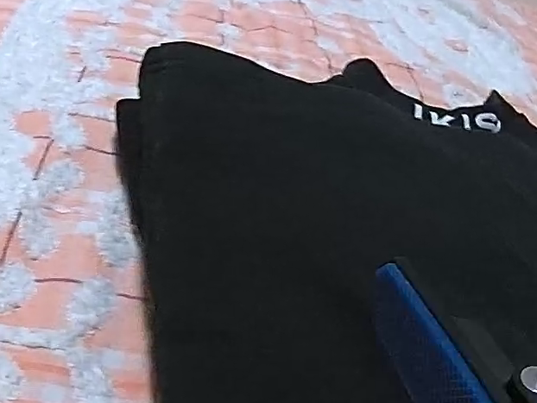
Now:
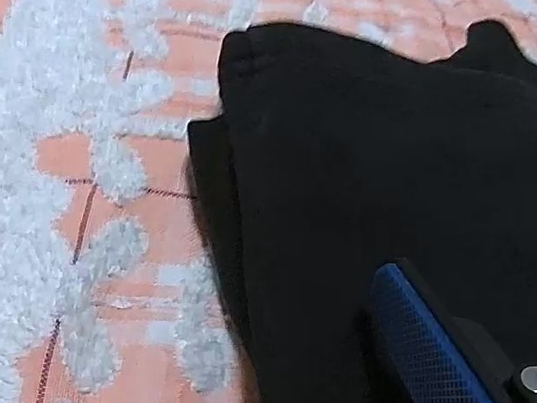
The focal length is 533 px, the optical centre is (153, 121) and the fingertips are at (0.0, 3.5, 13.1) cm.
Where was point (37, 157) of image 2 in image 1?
[15, 122]
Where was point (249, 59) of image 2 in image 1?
[159, 62]
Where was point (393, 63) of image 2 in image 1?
[270, 77]
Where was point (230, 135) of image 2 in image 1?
[140, 108]
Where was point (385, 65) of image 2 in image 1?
[262, 76]
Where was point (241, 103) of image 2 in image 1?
[150, 88]
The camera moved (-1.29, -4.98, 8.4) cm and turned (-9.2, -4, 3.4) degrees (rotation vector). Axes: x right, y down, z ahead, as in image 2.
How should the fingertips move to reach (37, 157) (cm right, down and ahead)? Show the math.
Same point in image 1: (15, 122)
Lens distortion: small
With the camera's turn undone = (15, 122) rotated by (9.2, 4, -3.4) degrees = (51, 43)
Disparity in y = 43 − 157 = -114 px
Pixels from centre = 43 − 121 = -78 px
Depth = (focal length × move down − pixels from centre × move ahead) ÷ disparity = (533 × (-4.98) − (-78) × 8.4) ÷ (-114) = (-2654.34 − (-655.2)) ÷ (-114) = -1999.14 ÷ (-114) = 17.5 cm
Right of the camera = (x − centre x) × depth ÷ focal length = (37 − 153) × 17.5 ÷ 533 = -3.8 cm
Down from the camera = (y − centre y) × depth ÷ focal length = (157 − 121) × 17.5 ÷ 533 = 1.2 cm
From the fingertips = (right, down, depth) − fingertips = (-3.8, 1.2, 17.5) − (0.0, 3.5, 13.1) = (-3.8, -2.3, 4.4) cm
Between the fingers? no
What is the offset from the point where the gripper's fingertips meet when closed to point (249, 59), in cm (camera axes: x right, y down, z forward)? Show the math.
Same point in image 1: (159, 62)
Lens distortion: small
With the camera's turn undone = (159, 62) rotated by (9.2, 4, -3.4) degrees = (191, -29)
Disparity in y = -29 − 59 = -88 px
Pixels from centre = -29 − 121 = -150 px
Depth = (focal length × move down − pixels from centre × move ahead) ÷ disparity = (533 × (-4.98) − (-150) × 8.4) ÷ (-88) = (-2654.34 − (-1260)) ÷ (-88) = -1394.34 ÷ (-88) = 15.8 cm
Right of the camera = (x − centre x) × depth ÷ focal length = (249 − 153) × 15.8 ÷ 533 = 2.8 cm
Down from the camera = (y − centre y) × depth ÷ focal length = (59 − 121) × 15.8 ÷ 533 = -1.8 cm
From the fingertips = (right, down, depth) − fingertips = (2.8, -1.8, 15.8) − (0.0, 3.5, 13.1) = (2.8, -5.3, 2.7) cm
Between the fingers? no
